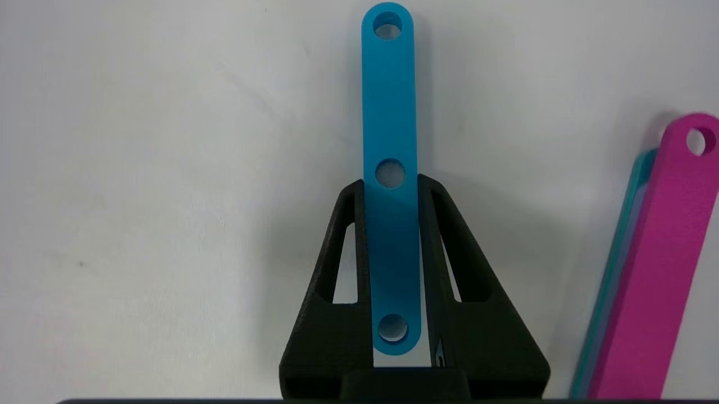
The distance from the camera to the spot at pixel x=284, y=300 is 12.7 centimeters.
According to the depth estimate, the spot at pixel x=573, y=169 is 13.0 centimeters from the camera.
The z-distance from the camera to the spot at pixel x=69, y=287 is 12.7 centimeters.
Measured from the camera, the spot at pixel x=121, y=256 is 12.8 centimeters away.
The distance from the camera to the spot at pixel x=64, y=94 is 13.1 centimeters.
